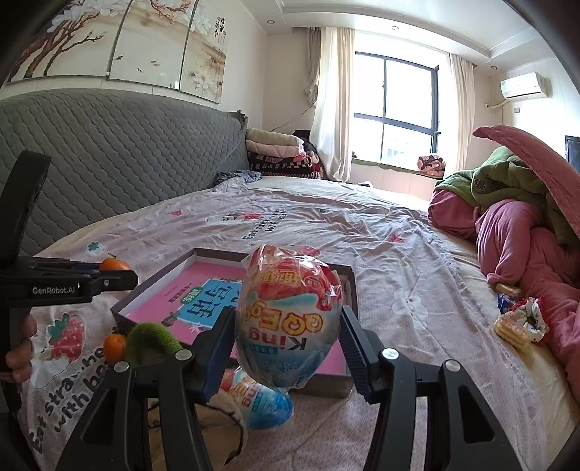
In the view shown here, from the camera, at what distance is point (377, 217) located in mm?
759

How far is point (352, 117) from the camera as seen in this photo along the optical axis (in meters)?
2.242

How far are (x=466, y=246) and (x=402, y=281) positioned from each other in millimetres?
459

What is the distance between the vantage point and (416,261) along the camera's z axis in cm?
45.9

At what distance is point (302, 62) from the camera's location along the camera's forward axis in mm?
2100

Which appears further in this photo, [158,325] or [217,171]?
[217,171]

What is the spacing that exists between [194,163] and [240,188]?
1.254 ft

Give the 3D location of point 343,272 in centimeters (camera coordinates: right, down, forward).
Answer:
(9.4, 3.3, 36.8)

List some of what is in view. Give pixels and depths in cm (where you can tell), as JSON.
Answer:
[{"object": "pink quilt", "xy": [525, 246]}, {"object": "like packet", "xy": [259, 402], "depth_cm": 13.1}, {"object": "egg-shaped snack packet", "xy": [290, 319], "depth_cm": 8.9}]

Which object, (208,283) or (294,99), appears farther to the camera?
(294,99)

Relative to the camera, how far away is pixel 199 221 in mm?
597

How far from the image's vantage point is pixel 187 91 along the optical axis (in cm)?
115.8

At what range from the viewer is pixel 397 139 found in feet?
9.323

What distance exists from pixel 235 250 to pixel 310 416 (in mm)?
385

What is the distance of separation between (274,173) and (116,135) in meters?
1.448

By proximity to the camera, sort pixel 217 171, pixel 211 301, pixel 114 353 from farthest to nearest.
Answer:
pixel 217 171, pixel 211 301, pixel 114 353

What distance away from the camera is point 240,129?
5.537 feet

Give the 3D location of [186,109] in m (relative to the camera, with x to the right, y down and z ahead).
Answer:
(-0.598, -0.852, 1.008)
